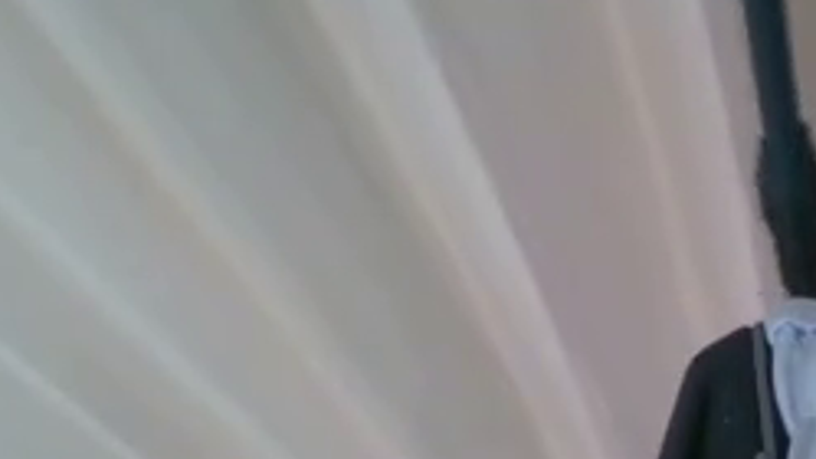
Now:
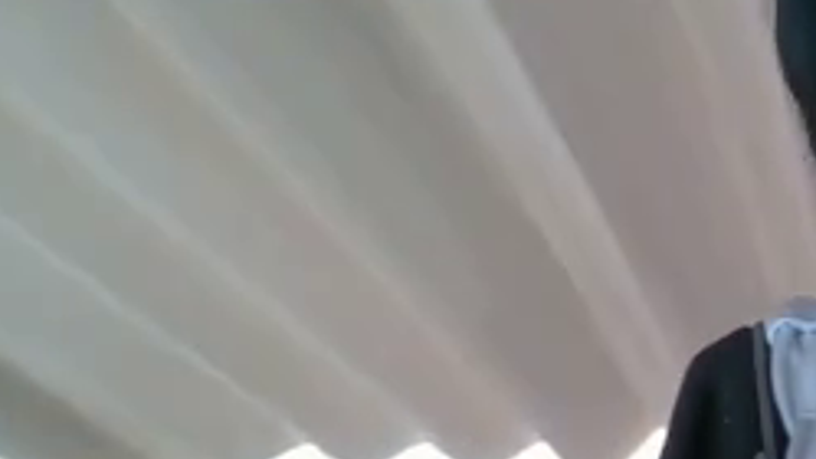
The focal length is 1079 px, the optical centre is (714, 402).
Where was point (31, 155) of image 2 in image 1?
out of view
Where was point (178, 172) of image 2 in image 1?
[130, 263]
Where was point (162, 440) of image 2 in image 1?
out of view
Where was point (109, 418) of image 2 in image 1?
out of view
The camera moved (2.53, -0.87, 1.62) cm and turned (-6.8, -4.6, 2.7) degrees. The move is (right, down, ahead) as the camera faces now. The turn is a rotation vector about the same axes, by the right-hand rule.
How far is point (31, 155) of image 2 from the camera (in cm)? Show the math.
Same point in image 1: out of view, so can't triangulate
Depth: about 90.0 cm
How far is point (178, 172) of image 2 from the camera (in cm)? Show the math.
Same point in image 1: (130, 263)
Lens distortion: small
Without the rotation = (130, 263) rotated by (6.8, 4.6, -2.7) degrees = (218, 164)
Shift in x = 218 - 178 = 40 px
Pixels from centre = 218 - 714 = -496 px
Depth = (focal length * move right - pixels from centre * move ahead) / shift = (1079 * 2.53 - (-496) * 1.62) / 40 = (2729.87 - (-803.52)) / 40 = 3533.39 / 40 = 88.3 cm
